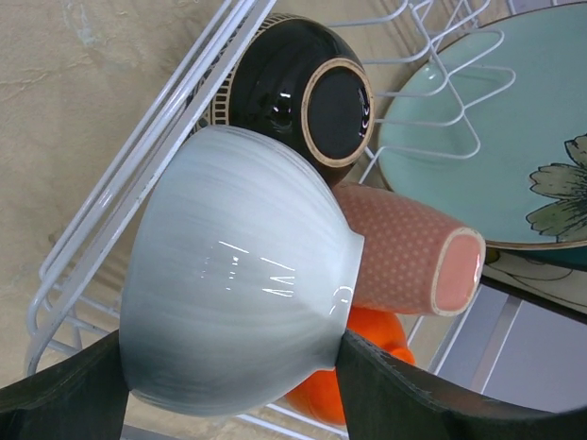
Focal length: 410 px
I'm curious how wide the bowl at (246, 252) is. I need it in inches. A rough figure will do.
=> 3 inches
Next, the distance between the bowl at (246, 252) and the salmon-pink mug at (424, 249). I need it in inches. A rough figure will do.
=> 5 inches
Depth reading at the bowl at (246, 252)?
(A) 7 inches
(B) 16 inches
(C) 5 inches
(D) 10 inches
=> C
